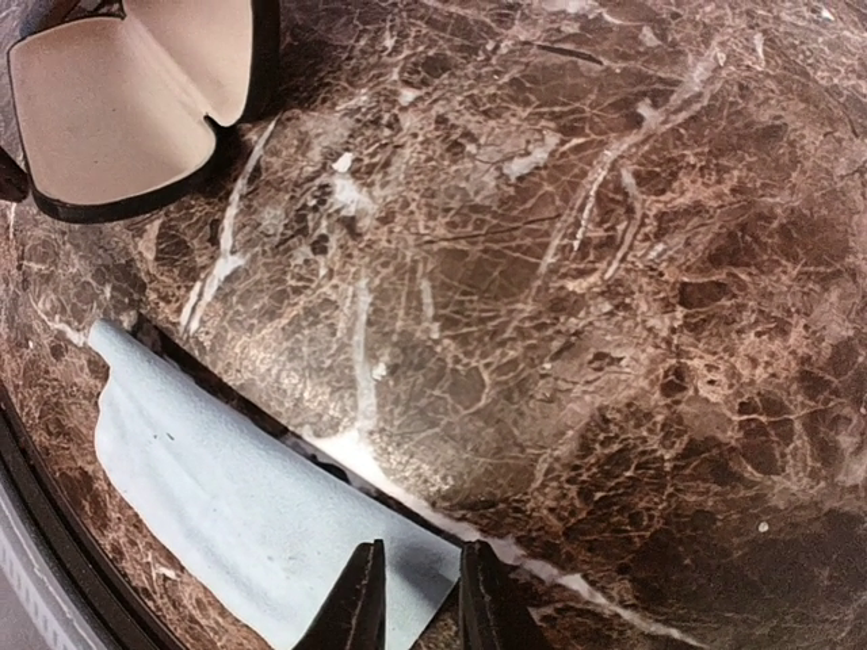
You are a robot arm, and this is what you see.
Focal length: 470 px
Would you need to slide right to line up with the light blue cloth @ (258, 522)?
nope
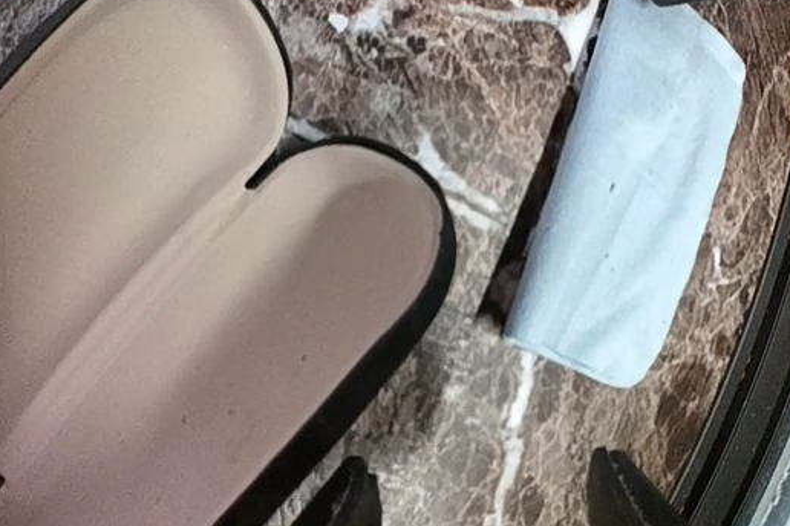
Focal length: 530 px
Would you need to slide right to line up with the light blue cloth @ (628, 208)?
yep
